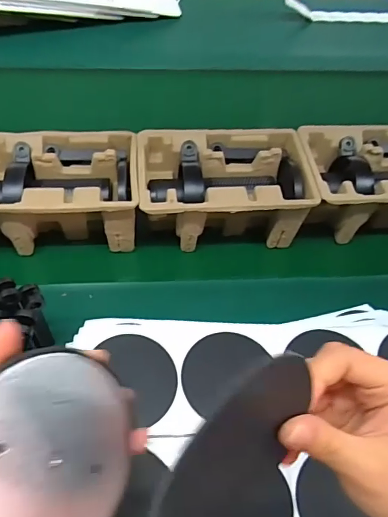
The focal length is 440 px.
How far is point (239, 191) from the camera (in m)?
0.558
